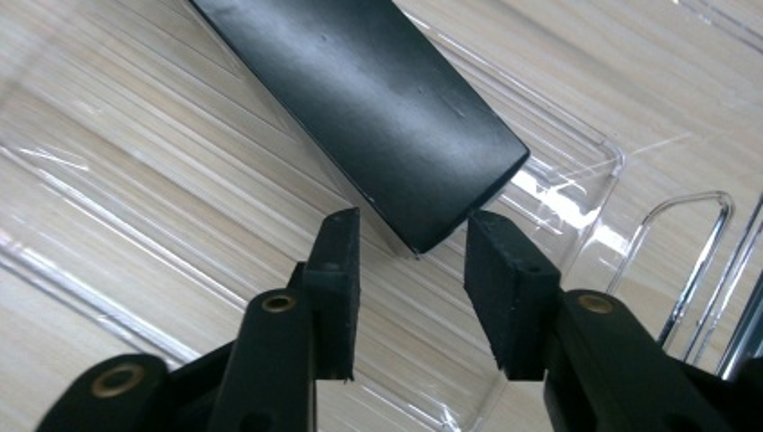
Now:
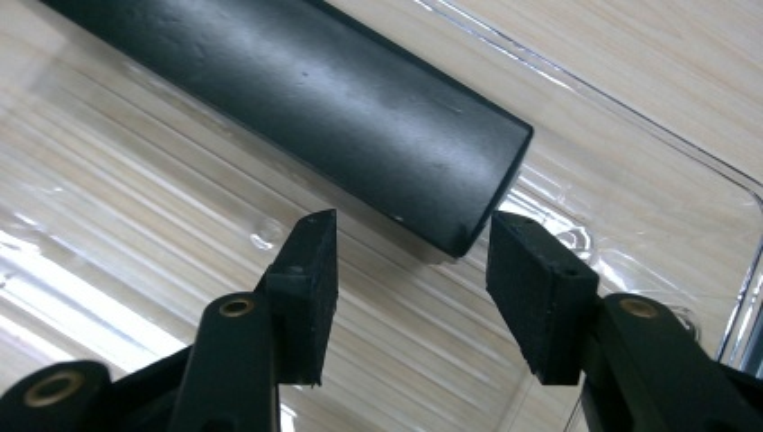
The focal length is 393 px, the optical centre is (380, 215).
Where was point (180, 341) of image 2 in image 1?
[231, 240]
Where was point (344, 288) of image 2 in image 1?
hidden
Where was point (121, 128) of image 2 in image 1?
[171, 39]
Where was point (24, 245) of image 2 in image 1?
[84, 147]
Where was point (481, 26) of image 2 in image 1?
out of view
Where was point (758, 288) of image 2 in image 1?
out of view
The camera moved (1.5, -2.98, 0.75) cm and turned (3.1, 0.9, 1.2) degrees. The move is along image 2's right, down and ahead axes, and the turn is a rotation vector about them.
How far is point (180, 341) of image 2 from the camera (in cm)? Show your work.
In image 1: (231, 240)
Lens distortion: small
Corrected for the turn = (231, 240) rotated by (-3.1, -0.9, -1.2) degrees = (224, 265)
Parallax in y = 265 - 341 = -76 px
Pixels from centre = 265 - 215 = 50 px
Depth = (focal length * move down - pixels from centre * move ahead) / parallax = (393 * (-2.98) - 50 * 0.75) / (-76) = (-1171.14 - 37.5) / (-76) = -1208.64 / (-76) = 15.9 cm
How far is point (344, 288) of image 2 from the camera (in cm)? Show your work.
In image 1: hidden, so can't triangulate
Estimated depth ~ 16.7 cm
